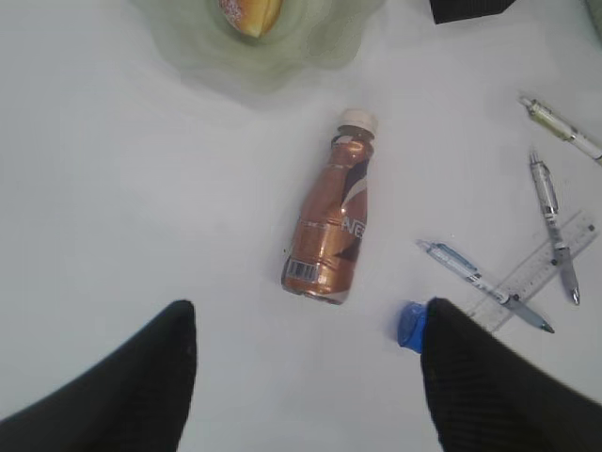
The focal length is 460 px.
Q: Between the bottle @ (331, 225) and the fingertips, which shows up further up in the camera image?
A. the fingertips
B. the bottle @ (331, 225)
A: B
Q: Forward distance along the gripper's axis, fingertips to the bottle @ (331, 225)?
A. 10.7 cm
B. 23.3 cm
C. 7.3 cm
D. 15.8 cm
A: B
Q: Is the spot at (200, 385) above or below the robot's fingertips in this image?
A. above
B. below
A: B
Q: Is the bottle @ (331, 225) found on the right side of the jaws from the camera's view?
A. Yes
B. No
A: A
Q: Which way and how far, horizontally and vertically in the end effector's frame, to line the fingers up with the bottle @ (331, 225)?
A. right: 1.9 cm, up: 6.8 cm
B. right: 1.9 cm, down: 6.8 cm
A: B
